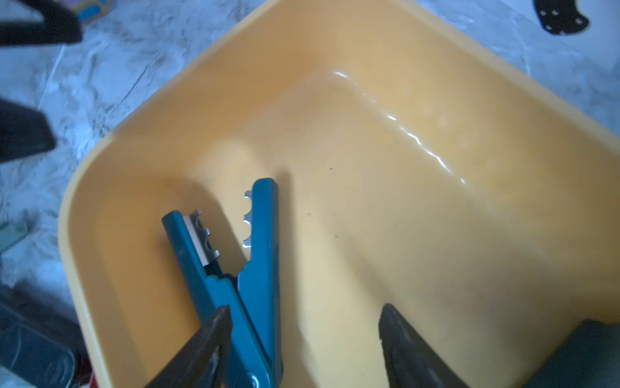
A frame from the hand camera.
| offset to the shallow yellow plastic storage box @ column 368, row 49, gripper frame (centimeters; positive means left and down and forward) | -4.6, -10.5, 12.9 |
